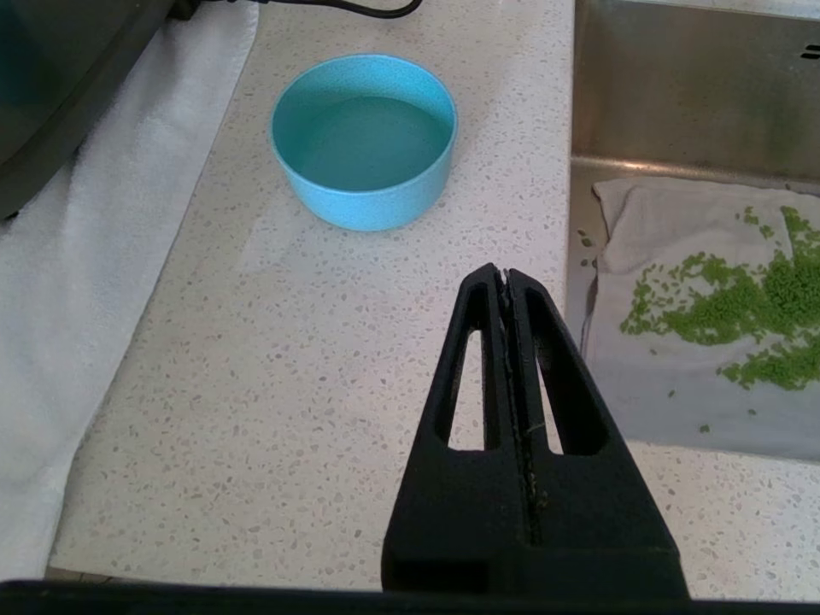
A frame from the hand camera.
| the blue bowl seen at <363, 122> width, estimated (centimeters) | 11.4 |
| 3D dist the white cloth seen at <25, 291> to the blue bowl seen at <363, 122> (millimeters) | 234 |
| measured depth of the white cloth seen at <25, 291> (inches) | 12.8 |
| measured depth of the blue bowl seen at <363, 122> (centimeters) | 37.9 |
